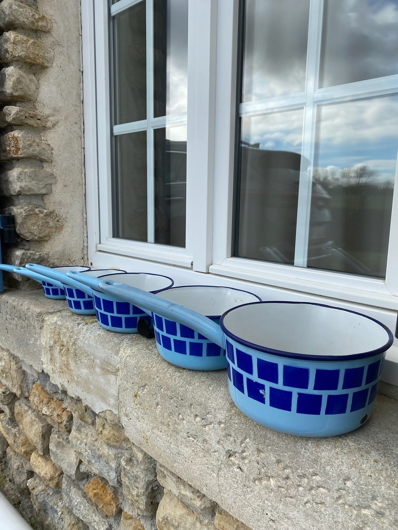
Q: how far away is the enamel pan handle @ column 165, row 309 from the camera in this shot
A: It's about 0.604 meters away.
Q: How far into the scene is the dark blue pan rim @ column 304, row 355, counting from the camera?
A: Maybe 0.485 meters.
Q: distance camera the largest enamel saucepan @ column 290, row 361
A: Somewhere near 0.492 meters.
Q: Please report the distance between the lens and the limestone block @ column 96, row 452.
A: 0.826 meters from the camera.
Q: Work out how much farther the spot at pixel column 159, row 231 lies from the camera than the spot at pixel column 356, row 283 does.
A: Around 0.316 meters deeper.
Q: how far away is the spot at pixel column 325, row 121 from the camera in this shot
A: 0.706 meters, roughly.
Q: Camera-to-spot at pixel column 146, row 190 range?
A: I'd estimate 1.012 meters.
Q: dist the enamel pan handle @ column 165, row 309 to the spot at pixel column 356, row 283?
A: About 0.279 meters.
